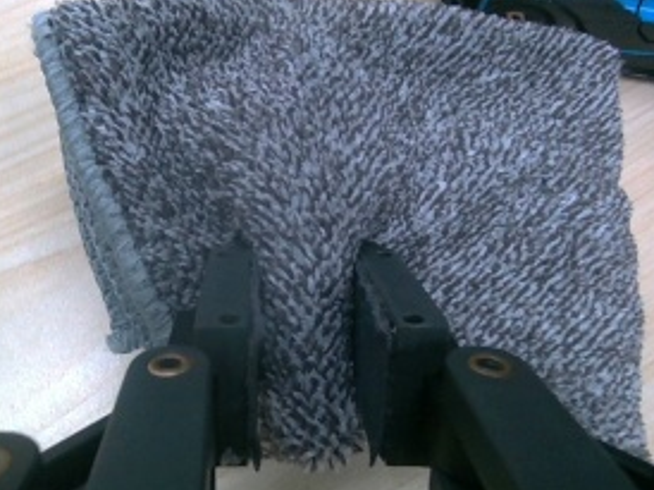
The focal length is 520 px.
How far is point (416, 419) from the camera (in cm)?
7.4
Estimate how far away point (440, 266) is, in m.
0.097
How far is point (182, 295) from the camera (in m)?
0.094
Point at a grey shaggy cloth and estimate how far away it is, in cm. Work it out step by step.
Pixel: (316, 125)
Opposite edges: (82, 233), (628, 213)
Size in pixels = √((628 − 82)² + (233 − 213)²) = 546 px
Actual size ≈ 10.9 cm
Distance = focal length × actual size ÷ size in pixels = 520 × 10.9 ÷ 546 = 10.4 cm
